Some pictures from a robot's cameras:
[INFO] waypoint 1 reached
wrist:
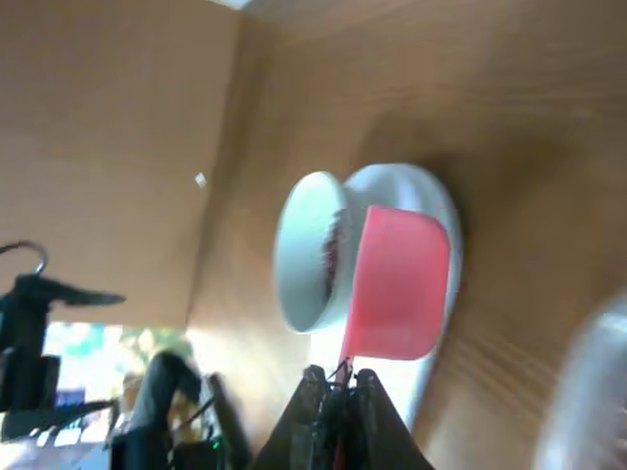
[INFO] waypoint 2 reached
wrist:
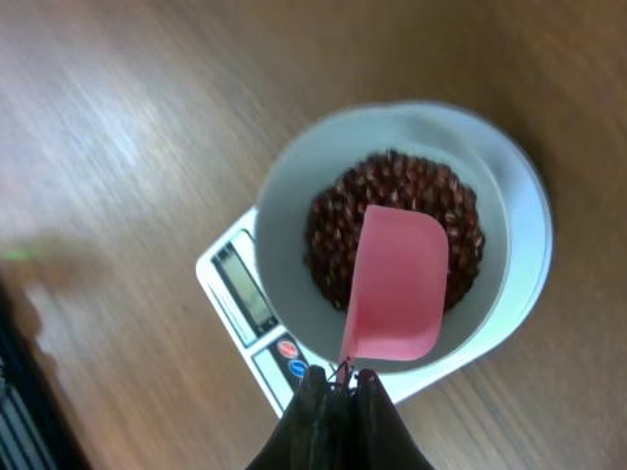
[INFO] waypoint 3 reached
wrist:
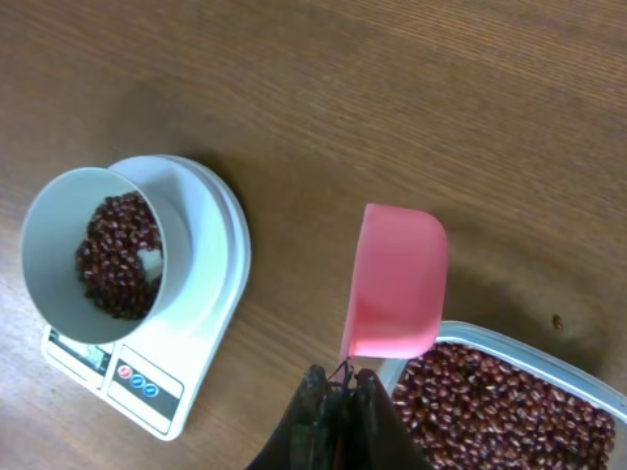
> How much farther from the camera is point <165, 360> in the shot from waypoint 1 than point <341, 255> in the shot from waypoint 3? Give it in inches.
64.4 in
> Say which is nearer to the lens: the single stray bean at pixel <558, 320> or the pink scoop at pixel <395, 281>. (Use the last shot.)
the pink scoop
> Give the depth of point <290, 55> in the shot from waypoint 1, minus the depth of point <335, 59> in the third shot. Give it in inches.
13.6 in
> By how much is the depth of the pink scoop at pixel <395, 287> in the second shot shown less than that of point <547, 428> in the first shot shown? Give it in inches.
3.9 in
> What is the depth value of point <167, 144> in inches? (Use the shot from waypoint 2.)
13.7 in
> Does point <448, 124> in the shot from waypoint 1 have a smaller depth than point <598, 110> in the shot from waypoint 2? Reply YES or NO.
NO
